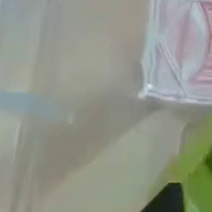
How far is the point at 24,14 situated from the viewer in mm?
254

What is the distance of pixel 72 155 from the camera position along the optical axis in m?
0.23

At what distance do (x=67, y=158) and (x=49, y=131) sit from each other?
18 millimetres

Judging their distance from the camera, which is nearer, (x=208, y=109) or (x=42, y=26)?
(x=208, y=109)

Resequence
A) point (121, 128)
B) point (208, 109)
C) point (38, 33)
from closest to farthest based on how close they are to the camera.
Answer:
point (208, 109) → point (121, 128) → point (38, 33)

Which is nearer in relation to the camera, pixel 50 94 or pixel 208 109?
pixel 208 109

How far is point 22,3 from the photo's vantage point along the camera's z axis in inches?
10.11

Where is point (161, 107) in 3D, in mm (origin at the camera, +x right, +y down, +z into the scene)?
(30, 1, 221)

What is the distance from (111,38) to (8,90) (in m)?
0.07

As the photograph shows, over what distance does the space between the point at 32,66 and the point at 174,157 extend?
98 mm

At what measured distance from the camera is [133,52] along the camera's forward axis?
0.23 m

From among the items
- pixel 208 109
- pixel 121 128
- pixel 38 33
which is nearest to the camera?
pixel 208 109

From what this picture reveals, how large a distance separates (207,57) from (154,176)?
67 mm

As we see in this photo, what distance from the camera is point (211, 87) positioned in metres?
0.20

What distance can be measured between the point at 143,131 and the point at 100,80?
0.126 ft

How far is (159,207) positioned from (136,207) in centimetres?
13.0

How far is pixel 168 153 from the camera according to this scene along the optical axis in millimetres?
214

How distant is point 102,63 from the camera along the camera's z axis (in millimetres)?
235

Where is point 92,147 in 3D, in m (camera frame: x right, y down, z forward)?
(-0.007, 0.023, 0.226)

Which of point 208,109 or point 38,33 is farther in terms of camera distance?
point 38,33

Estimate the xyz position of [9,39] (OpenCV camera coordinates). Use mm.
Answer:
(-55, -38, 253)

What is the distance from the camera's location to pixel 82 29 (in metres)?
0.24

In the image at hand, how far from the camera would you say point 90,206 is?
0.22 metres
